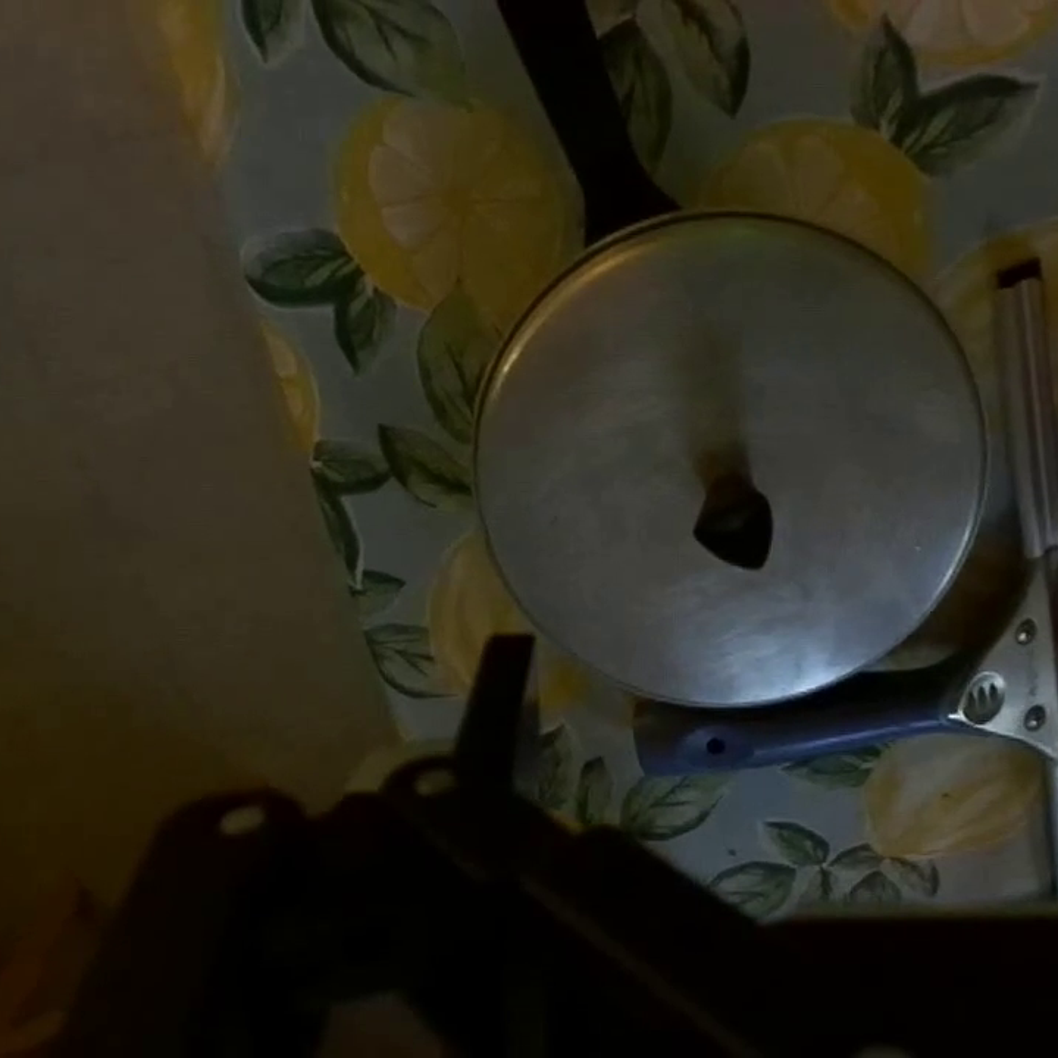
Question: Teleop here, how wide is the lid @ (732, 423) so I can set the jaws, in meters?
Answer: about 0.153 m

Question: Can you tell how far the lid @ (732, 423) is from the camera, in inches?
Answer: about 12.5 in

